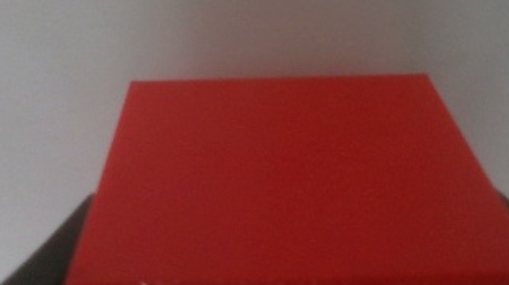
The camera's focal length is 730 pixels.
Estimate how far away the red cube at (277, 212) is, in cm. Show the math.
Real span ≈ 5.2 cm
Edge pixels: (89, 212), (508, 212)
Apparent span = 508 − 89 = 419 px
Distance = focal length × real span ÷ apparent span = 730 × 5.2 ÷ 419 = 9.1 cm
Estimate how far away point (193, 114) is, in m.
0.11
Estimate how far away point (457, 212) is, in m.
0.09
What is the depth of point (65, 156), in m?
0.14
